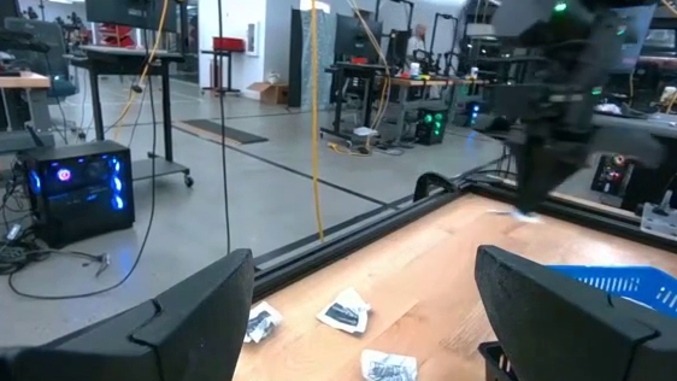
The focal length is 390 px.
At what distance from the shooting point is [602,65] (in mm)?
328

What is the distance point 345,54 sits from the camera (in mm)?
4188

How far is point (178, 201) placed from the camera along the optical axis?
2.332m

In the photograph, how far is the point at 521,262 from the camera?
0.298 feet

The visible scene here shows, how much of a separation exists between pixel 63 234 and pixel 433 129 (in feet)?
11.143

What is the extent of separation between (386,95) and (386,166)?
1.012 metres

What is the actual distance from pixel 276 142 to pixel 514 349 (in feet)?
11.840

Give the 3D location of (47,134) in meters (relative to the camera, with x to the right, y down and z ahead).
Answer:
(-1.475, -0.284, 1.909)

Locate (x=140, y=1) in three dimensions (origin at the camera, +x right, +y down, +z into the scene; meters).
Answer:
(-1.101, -1.047, 2.113)

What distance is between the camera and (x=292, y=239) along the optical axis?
2.002 meters

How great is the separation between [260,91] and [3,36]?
3.421 meters

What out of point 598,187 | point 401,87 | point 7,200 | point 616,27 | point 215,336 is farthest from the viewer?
point 401,87

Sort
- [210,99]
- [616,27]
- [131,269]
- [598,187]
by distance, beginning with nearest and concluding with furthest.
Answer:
[616,27]
[131,269]
[598,187]
[210,99]

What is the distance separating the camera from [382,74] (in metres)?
3.941

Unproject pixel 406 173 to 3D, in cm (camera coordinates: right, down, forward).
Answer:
(55.0, -14.3, 320.1)

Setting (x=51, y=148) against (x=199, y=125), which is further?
(x=199, y=125)

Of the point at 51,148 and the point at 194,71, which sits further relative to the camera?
the point at 194,71

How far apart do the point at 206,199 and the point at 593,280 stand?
226.8cm

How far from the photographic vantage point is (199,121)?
4.076 meters

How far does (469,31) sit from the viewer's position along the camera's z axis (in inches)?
171.65

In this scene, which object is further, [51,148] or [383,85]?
[383,85]

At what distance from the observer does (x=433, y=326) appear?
37.7 cm

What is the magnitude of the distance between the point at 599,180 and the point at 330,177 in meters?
2.319
